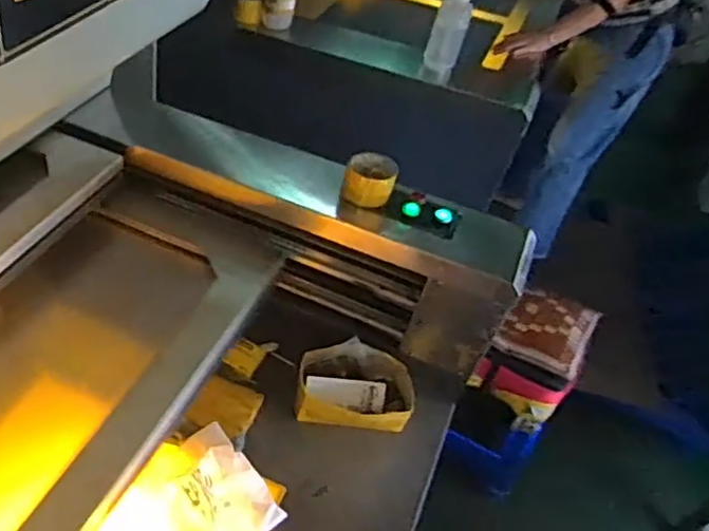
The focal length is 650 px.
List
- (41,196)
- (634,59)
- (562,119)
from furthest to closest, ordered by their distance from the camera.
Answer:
(562,119)
(634,59)
(41,196)

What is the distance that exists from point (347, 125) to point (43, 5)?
1.006 m

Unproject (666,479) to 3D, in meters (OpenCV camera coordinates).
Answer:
(0.813, 0.592, 1.971)

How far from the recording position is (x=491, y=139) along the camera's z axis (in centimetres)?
149.7

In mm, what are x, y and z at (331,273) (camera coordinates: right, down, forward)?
(-50, 17, 1156)

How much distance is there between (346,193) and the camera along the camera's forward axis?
1143mm

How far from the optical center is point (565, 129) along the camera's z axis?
7.747 feet

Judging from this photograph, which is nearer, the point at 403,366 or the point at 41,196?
the point at 41,196

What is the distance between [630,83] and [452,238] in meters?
1.359

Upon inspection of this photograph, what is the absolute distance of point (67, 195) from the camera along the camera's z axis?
1041mm

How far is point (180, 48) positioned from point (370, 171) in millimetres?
899

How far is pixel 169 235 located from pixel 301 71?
722mm

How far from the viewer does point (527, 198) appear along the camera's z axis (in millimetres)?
2434

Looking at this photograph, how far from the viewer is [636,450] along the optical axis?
6.524 feet

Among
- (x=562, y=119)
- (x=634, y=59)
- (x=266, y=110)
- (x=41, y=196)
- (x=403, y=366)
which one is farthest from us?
(x=562, y=119)

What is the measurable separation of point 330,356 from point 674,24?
157.2 centimetres

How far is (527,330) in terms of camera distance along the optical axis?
172.6 centimetres

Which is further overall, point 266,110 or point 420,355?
point 266,110

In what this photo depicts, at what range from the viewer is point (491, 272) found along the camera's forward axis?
1.073 metres

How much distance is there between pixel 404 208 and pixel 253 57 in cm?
80.8

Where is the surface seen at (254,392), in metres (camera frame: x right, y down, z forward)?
(-0.175, 0.217, 1.085)

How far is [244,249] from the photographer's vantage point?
1.086 metres

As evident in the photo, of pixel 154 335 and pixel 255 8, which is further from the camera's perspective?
pixel 255 8
